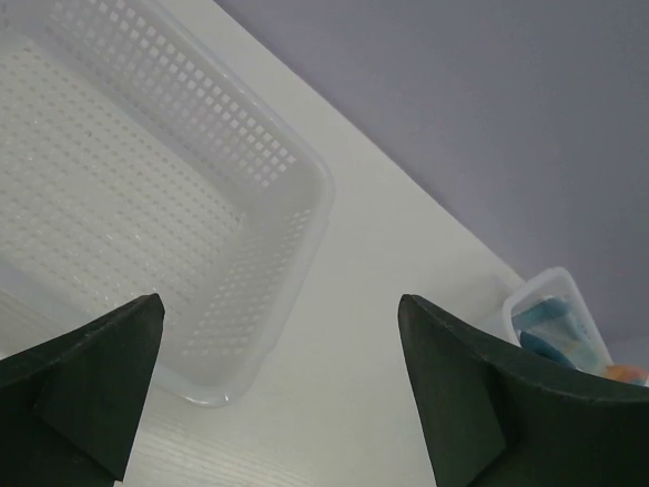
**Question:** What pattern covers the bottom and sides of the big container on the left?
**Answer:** It is covered in rows of small holes that form a grid.

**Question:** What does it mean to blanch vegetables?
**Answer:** Boil them briefly, then cool them quickly in ice water.

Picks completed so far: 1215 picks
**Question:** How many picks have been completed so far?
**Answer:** 1215 picks

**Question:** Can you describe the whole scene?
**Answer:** A large, empty white plastic basket sits on a pale tabletop, with a plain greyish-purple area beyond the table's edge. Two dark gripper fingers reach in from the lower left and lower right. Near the right edge is a smaller whitish container with blue and orange things in it, partly hidden by a finger.

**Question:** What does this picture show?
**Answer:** It shows an empty white plastic basket on a pale surface, with two dark gripper fingers in front and a small container holding some items at the right.

**Question:** What distance along the pointing axis separates the jaws from the bare white basket at pixel x=305, y=172 (inches)? Round it.
**Answer:** 10 in

